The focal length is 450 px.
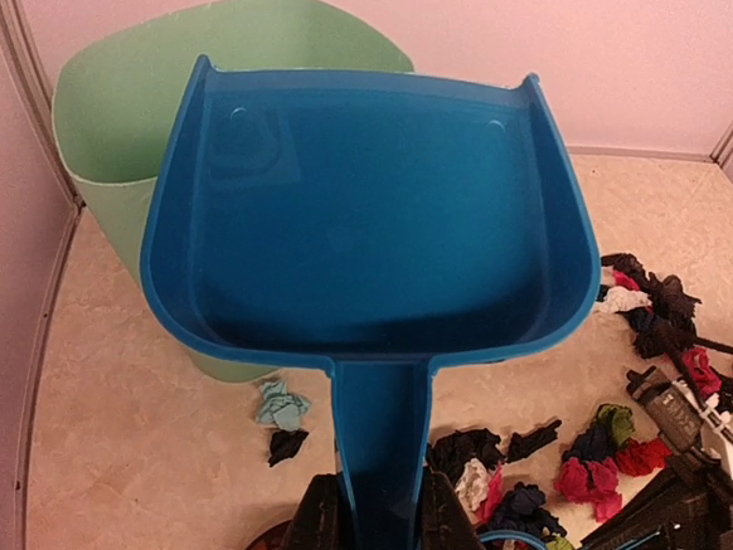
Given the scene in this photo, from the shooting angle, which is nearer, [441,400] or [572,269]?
[572,269]

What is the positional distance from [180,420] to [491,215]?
343mm

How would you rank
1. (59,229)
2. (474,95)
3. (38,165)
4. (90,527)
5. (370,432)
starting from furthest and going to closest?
1. (59,229)
2. (38,165)
3. (90,527)
4. (474,95)
5. (370,432)

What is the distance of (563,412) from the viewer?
0.386 m

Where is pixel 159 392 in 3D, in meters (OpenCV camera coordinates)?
(-0.193, 0.109, 0.375)

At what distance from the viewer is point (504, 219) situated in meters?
0.129

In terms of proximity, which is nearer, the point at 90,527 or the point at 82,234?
the point at 90,527

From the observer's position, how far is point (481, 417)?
382mm

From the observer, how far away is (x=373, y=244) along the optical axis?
0.123 metres

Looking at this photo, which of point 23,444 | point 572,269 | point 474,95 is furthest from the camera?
point 23,444

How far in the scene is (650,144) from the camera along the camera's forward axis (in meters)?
0.681

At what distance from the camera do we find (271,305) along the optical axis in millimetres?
117

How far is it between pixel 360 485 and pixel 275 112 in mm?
111

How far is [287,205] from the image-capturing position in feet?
0.411

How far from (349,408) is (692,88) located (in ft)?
2.721

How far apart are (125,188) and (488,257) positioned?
148 millimetres

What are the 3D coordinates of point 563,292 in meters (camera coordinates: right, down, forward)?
(0.055, 0.005, 0.117)

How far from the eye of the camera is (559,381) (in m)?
0.406

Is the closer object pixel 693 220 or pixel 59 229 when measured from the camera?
pixel 59 229

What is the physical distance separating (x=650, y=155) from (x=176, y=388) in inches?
32.23

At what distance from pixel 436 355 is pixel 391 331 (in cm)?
2.7

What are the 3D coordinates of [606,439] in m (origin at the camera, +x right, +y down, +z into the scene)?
(0.222, 0.154, 0.353)

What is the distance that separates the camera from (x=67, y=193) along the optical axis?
52.9cm
